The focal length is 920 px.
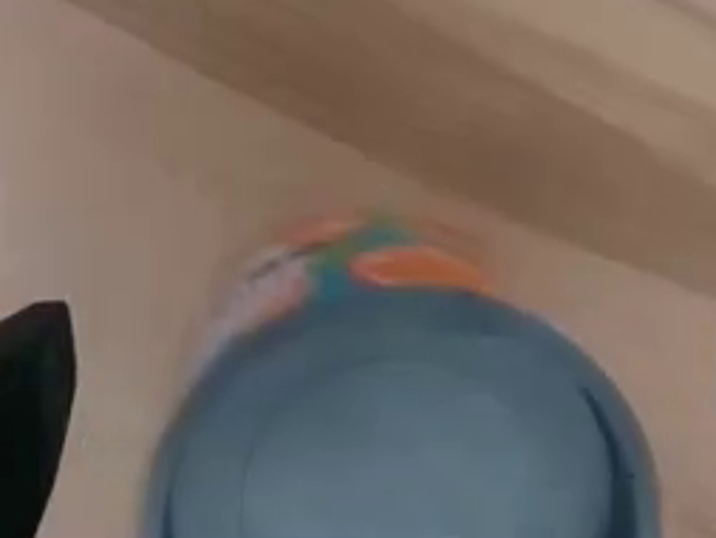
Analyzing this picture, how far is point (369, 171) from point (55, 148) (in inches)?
2.23

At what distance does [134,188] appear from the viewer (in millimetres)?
165

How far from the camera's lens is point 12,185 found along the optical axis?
163 millimetres

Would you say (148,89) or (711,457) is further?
(711,457)

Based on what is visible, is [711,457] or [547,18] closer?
[547,18]

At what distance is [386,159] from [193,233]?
38 mm

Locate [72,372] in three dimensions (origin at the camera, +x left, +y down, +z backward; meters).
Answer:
(0.033, 0.012, -0.108)

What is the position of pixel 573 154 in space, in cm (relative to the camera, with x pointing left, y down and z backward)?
(-4.0, -2.1, -17.0)

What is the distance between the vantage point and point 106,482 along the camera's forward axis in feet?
0.578

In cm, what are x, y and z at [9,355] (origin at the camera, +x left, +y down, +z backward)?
(3.4, 0.8, -8.9)

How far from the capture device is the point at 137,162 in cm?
16.4

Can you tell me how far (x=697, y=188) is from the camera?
17.4cm

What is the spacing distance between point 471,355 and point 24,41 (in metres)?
0.098

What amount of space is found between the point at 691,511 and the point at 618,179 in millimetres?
68

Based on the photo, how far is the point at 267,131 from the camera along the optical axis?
0.165 m

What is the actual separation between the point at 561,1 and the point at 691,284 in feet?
0.193

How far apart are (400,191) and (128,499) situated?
78 mm

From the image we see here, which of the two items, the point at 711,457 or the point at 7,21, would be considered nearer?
the point at 7,21

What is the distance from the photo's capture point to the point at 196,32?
160 millimetres

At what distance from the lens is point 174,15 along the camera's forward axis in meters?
0.159

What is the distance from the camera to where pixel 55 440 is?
0.333ft
